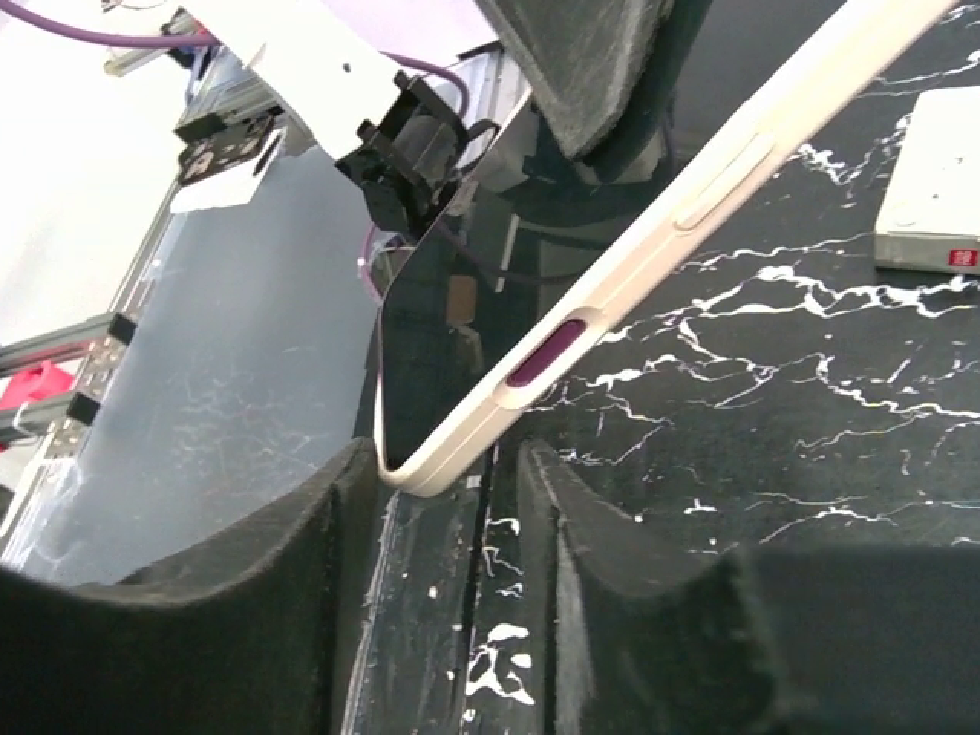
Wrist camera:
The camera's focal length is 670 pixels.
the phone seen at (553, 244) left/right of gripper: right
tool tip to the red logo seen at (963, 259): 13.3 inches
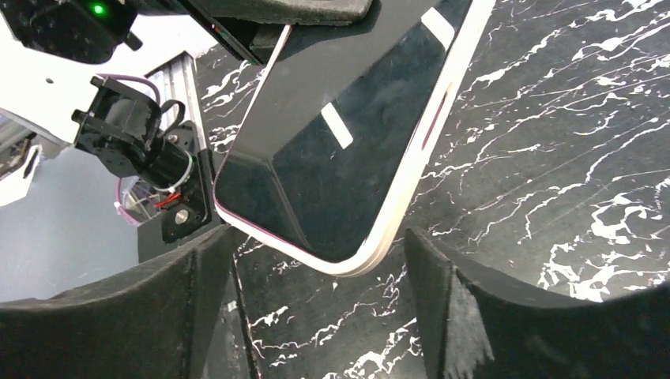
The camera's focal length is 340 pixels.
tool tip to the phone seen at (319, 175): 1.9 inches
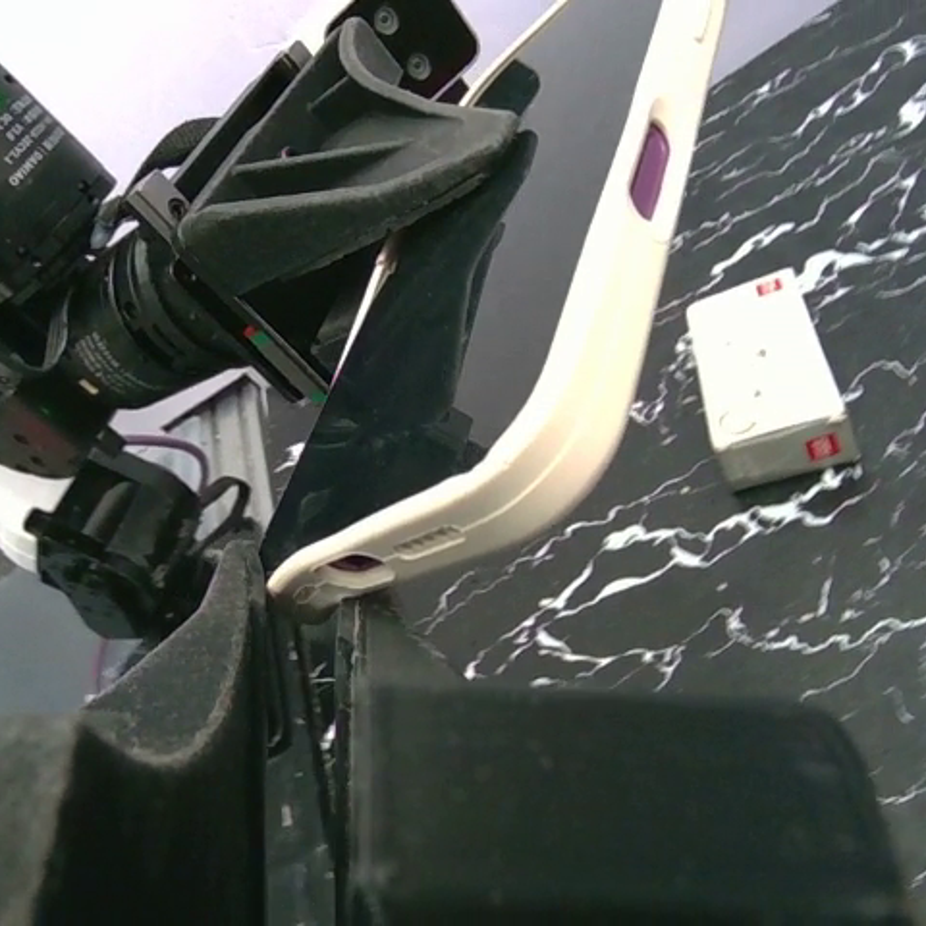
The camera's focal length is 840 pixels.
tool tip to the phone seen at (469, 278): 2.3 inches
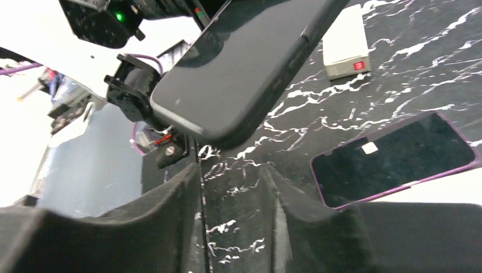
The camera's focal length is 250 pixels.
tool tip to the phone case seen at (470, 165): 9.1 inches
